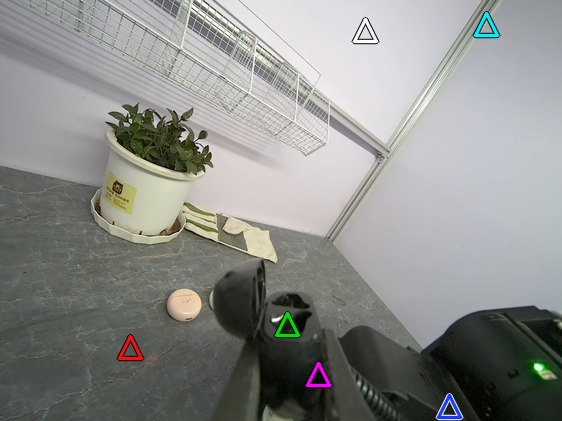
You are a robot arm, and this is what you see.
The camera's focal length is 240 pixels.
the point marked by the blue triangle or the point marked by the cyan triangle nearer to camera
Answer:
The point marked by the blue triangle
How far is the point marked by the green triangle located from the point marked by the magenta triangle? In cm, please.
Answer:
Around 1.6 cm
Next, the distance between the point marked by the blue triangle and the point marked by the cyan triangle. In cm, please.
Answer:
Around 106.7 cm
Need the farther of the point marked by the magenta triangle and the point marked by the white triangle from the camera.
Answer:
The point marked by the white triangle
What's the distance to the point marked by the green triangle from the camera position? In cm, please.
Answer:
Around 8.1 cm
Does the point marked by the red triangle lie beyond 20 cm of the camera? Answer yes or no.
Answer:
Yes
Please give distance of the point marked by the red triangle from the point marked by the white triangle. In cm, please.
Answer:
Around 78.2 cm
